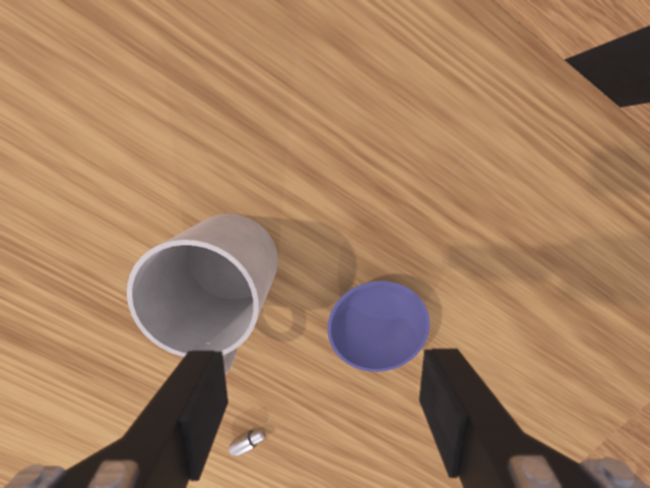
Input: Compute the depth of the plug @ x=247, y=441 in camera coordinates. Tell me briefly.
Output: About 12.1 inches.
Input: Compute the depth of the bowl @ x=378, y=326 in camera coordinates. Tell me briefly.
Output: About 11.2 inches.
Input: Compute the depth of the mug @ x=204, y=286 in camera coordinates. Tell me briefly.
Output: About 10.7 inches.
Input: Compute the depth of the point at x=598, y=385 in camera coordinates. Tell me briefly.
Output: About 12.1 inches.
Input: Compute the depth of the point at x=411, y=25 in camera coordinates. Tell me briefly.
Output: About 8.7 inches.
